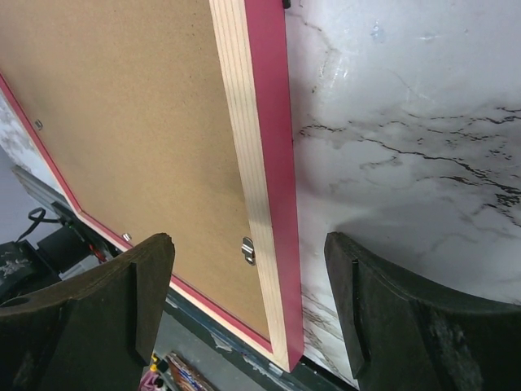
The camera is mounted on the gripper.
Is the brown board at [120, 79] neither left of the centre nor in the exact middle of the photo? no
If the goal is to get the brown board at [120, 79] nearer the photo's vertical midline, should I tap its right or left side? left
